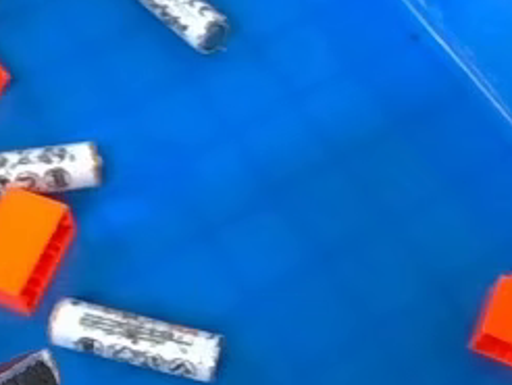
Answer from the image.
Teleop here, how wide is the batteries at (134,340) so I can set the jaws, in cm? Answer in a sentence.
The estimated width of the batteries at (134,340) is 1.3 centimeters.
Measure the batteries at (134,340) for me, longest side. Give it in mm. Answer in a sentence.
Based on the photo, the length of the batteries at (134,340) is estimated at 45 millimeters.
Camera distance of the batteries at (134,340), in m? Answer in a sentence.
The batteries at (134,340) has a depth from the camera of 0.215 meters.
